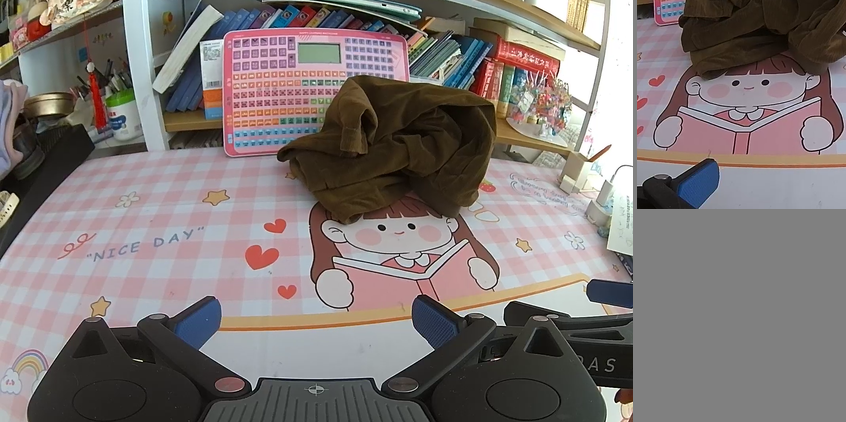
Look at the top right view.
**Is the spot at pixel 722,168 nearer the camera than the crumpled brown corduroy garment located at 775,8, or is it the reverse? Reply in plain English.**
Between the spot at pixel 722,168 and the crumpled brown corduroy garment located at 775,8, the one more in the foreground is the spot at pixel 722,168.

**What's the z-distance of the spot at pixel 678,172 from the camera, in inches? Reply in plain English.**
The spot at pixel 678,172 sits 10.0 in from the camera.

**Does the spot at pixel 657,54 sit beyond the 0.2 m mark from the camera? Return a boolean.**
True

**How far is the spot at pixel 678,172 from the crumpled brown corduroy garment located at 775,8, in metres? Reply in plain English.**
The estimated distance from the crumpled brown corduroy garment located at 775,8 to the spot at pixel 678,172 is 0.216 m.

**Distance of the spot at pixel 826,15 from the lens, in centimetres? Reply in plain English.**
Along the camera's viewing axis, the spot at pixel 826,15 is 27.3 cm out.

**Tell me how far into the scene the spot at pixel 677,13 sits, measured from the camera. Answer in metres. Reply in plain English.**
The distance between the lens and the spot at pixel 677,13 is 0.491 m.

